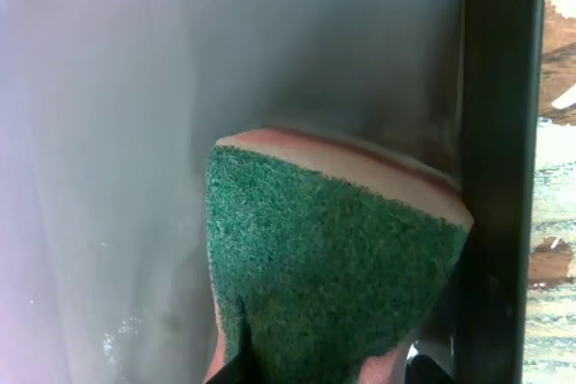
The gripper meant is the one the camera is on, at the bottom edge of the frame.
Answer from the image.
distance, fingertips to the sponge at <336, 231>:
4 centimetres.
